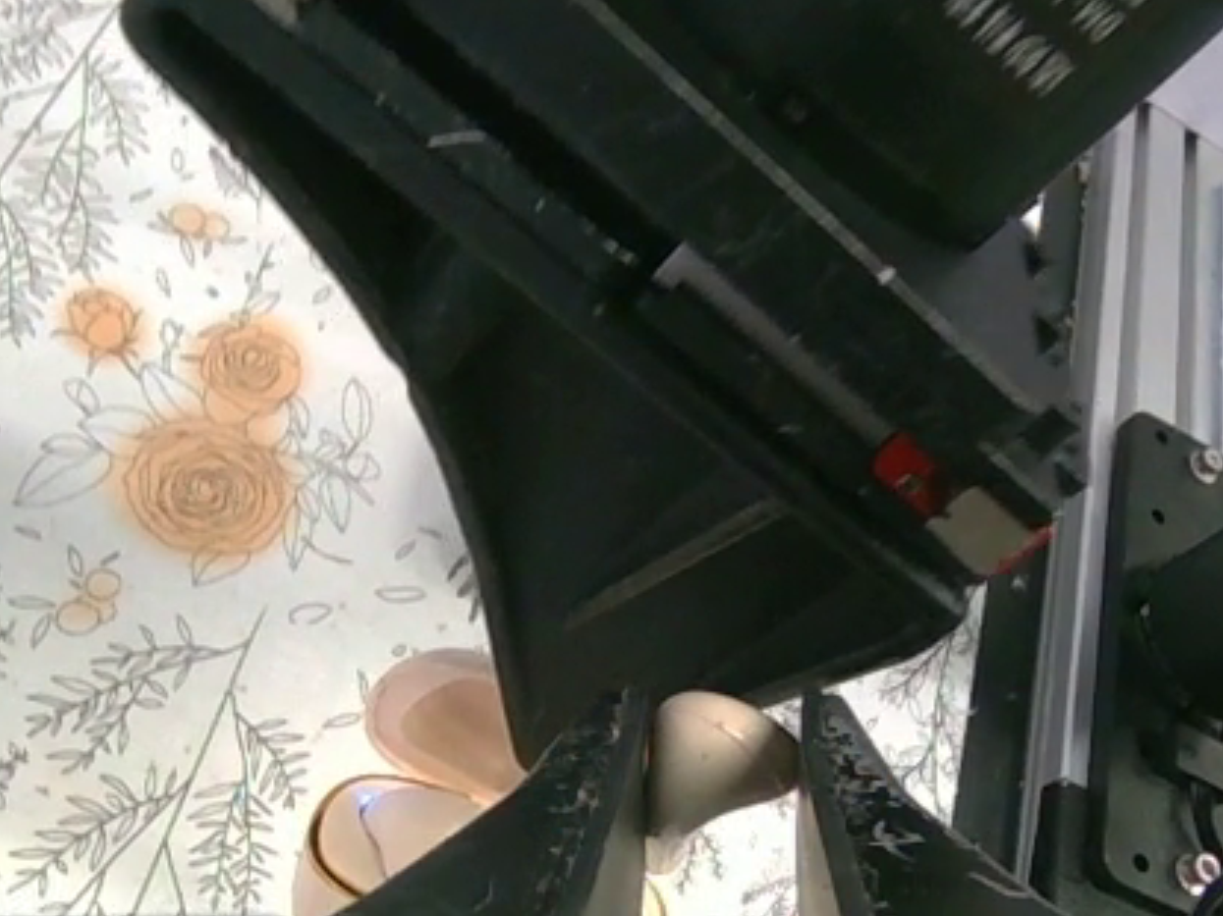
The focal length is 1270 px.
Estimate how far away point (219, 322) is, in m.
0.36
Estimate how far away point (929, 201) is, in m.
0.12
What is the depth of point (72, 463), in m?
0.32
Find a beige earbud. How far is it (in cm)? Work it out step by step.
Position in the image: (696, 764)
Edge pixels: (649, 783), (794, 783)
Size in pixels = 794 - 649 = 145 px
True size ~ 1.3 cm
Depth = focal length * true size / size in pixels = 1270 * 1.3 / 145 = 11.4 cm
